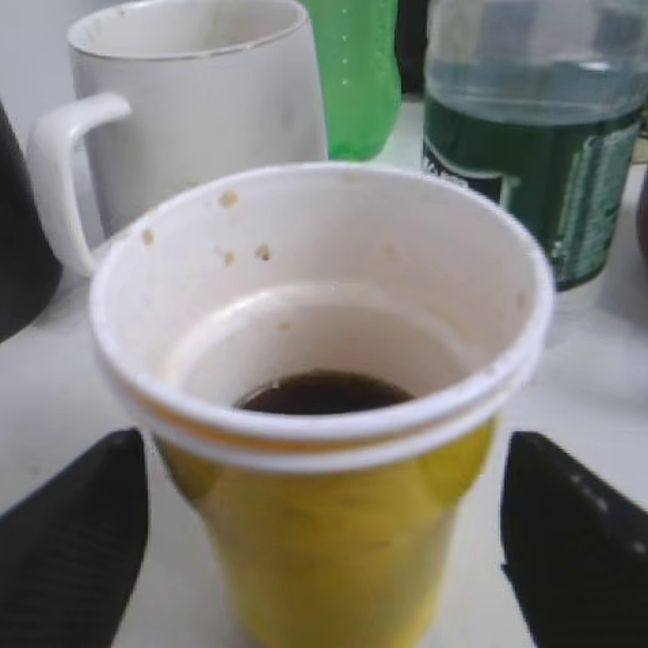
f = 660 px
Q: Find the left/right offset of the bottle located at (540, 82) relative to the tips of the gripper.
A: 5.3 centimetres right
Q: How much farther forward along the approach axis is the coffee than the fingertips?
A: About 2.8 centimetres
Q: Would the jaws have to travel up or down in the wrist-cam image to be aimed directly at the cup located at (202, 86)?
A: Up
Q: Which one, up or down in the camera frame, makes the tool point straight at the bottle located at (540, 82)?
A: Up
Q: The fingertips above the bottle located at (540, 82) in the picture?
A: Nope
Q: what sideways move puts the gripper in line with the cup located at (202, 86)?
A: 3.4 centimetres left
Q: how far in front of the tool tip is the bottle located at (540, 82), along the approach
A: About 7.1 centimetres
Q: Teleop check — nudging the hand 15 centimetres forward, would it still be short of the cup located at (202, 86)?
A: Nope
